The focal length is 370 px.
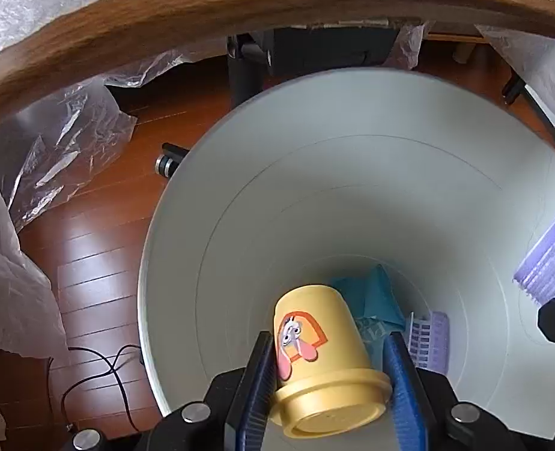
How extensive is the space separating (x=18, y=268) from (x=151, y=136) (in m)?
0.787

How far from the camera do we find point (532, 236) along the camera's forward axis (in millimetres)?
221

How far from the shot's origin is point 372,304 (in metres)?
0.353

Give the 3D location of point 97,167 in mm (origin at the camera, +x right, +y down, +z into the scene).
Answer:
(-318, -105, 588)

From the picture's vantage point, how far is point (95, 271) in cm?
92.4

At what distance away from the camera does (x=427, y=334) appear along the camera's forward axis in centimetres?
32.3

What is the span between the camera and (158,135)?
110.7 centimetres

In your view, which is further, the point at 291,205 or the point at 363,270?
the point at 363,270

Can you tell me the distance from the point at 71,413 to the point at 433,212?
0.986 metres

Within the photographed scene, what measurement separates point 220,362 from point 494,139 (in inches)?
8.89

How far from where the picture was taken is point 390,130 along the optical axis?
23.3 centimetres

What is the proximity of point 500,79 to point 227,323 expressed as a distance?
58.89 inches

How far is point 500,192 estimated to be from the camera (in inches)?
9.01

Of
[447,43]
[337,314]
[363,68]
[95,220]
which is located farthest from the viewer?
[447,43]

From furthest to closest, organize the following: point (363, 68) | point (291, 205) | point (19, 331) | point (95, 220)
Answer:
1. point (95, 220)
2. point (19, 331)
3. point (291, 205)
4. point (363, 68)

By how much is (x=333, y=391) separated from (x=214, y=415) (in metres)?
0.031

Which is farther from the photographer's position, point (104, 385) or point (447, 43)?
point (447, 43)

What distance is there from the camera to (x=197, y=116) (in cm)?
113.8

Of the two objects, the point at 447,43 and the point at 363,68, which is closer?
the point at 363,68

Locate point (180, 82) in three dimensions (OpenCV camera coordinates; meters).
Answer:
(-0.351, -0.504, 1.208)

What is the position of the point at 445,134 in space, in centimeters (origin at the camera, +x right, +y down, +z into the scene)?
(11.0, -6.3, 22.4)

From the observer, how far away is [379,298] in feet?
1.165

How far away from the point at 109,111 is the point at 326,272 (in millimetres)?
469
